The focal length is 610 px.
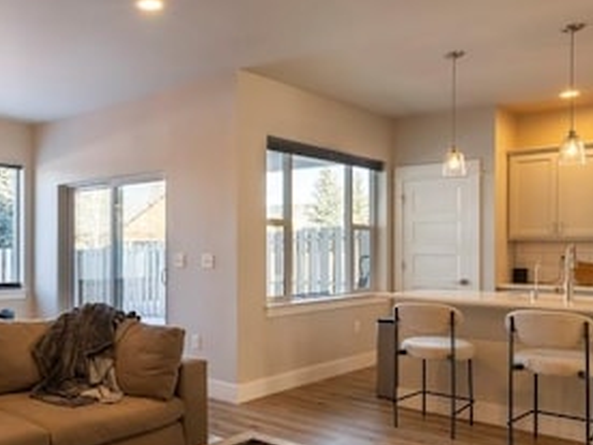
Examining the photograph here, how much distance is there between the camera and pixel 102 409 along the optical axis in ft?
9.29

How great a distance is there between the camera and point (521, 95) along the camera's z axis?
635 cm

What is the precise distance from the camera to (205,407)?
330cm

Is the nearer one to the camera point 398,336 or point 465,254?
point 398,336

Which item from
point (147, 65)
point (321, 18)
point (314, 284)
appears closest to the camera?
point (321, 18)

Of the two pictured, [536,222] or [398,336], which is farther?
[536,222]

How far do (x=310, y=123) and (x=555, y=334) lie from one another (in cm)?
279

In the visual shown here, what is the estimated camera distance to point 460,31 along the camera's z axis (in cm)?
441

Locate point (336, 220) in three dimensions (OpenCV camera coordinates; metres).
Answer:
(0.35, -0.01, 6.48)

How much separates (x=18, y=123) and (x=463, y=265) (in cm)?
502

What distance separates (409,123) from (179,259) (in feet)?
10.6

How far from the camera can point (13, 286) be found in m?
6.37

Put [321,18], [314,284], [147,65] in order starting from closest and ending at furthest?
[321,18]
[147,65]
[314,284]

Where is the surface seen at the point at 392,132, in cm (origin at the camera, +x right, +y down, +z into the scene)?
(97, -98, 718)

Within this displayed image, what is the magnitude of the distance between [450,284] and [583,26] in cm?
302

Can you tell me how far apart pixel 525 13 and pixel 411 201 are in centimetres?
308

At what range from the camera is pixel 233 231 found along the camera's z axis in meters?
4.86

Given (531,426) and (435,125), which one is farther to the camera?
(435,125)

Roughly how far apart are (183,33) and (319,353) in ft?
10.5

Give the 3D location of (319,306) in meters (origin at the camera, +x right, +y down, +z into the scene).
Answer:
(0.16, 0.80, 5.85)

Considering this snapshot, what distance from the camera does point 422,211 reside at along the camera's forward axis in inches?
276

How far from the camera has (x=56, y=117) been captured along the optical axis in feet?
20.4

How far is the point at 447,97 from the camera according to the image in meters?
6.35
